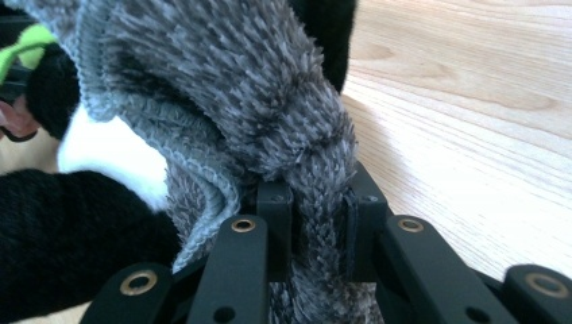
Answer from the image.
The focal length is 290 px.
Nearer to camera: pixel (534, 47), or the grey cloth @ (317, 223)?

The grey cloth @ (317, 223)

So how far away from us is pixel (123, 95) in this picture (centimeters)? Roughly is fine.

8 cm

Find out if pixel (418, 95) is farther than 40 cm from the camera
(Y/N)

N

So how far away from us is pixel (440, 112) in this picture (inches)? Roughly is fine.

6 in

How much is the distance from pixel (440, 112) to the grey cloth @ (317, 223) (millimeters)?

114 mm

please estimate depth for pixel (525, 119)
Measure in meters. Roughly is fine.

0.14 m

